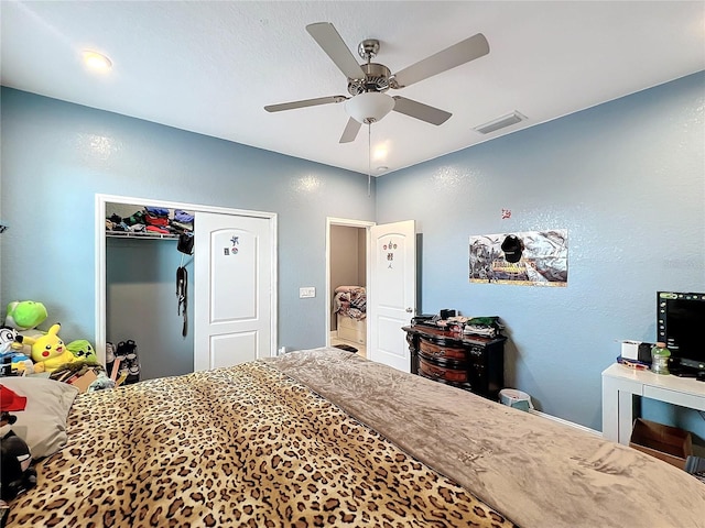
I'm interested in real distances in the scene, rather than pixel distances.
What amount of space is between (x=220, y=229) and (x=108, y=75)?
4.97ft

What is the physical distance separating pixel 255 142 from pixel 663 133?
3528 mm

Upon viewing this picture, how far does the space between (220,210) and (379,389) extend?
2545 mm

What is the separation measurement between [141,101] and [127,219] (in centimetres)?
137

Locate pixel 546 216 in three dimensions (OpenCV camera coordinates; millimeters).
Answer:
(1808, -446, 2809)

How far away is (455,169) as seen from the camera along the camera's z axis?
3.52 metres

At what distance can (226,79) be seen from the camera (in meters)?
2.16

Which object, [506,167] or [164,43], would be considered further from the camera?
[506,167]

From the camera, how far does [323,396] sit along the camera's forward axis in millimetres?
1577

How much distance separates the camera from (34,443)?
101 centimetres

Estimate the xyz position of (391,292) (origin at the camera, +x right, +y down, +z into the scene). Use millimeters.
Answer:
(521, 374, 4027)

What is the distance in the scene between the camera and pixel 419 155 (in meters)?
3.62

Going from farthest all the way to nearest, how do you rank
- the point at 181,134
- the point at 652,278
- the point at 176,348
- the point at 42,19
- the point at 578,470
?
the point at 176,348, the point at 181,134, the point at 652,278, the point at 42,19, the point at 578,470

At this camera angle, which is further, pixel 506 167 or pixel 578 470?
pixel 506 167

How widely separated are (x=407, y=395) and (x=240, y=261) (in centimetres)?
249

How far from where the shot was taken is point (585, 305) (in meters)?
2.57

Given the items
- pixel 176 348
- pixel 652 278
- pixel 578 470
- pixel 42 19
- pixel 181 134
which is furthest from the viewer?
pixel 176 348

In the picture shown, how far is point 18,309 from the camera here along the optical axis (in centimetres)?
215

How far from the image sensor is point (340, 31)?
1728 millimetres

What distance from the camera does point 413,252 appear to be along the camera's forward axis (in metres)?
3.73

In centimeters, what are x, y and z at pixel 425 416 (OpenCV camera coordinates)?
(33, 68, 135)

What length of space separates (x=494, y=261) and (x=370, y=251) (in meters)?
1.72

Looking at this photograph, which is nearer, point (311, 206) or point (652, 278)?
point (652, 278)
